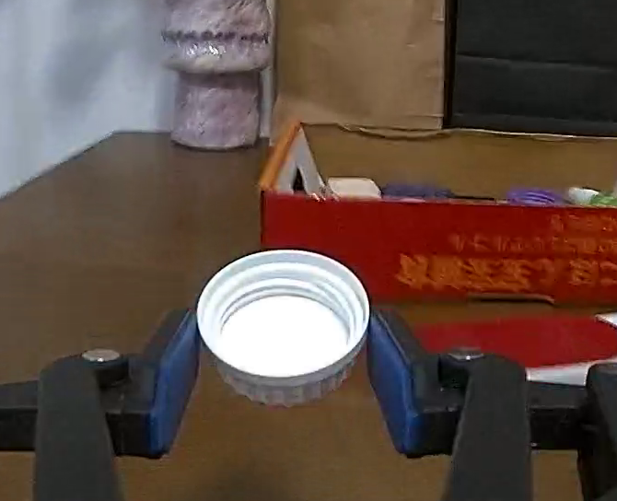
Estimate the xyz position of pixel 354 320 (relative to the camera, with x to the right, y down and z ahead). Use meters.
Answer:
(0.010, 0.016, 0.155)

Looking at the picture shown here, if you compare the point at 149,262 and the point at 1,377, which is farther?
the point at 149,262

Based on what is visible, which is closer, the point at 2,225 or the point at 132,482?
the point at 132,482

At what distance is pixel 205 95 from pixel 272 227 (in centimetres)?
40.7

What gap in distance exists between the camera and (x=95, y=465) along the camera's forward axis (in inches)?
2.95

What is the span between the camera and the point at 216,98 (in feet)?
2.56

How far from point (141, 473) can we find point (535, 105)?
2.007 feet

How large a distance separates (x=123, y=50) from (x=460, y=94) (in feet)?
1.50

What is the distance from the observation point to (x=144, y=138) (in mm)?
841

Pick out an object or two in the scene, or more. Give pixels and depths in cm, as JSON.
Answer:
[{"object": "red box", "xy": [493, 262], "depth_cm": 42.0}]

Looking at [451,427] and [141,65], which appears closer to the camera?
[451,427]

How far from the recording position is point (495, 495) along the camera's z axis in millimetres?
69

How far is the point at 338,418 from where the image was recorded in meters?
0.32

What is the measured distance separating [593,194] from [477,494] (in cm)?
56.2

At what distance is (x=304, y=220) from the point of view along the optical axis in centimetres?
41.8

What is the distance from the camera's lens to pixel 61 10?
34.38 inches

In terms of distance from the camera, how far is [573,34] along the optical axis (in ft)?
2.29

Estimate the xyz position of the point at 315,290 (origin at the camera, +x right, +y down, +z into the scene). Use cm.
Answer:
(0.2, 0.9, 16.2)
